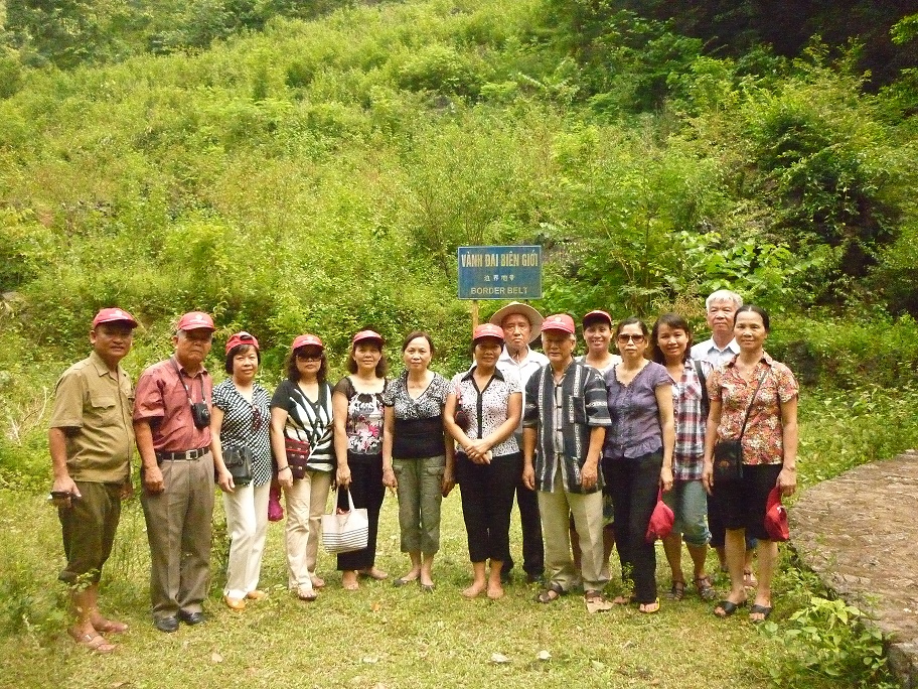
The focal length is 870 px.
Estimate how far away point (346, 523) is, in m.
5.220
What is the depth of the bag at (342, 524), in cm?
528.0
